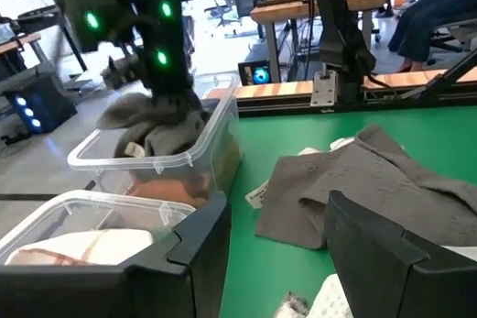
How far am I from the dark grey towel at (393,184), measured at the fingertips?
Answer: about 250 mm
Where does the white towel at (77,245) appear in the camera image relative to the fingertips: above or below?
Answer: below
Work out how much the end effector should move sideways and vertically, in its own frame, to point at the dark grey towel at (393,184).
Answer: right by 143 mm and down by 81 mm
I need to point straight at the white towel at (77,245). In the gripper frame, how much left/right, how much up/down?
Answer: left by 169 mm and down by 115 mm
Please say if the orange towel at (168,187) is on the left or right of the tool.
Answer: left
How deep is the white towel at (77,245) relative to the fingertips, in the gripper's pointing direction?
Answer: about 130 mm
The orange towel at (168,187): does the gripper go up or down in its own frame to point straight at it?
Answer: down
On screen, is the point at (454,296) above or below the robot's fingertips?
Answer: below
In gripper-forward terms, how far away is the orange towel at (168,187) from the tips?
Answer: about 235 mm
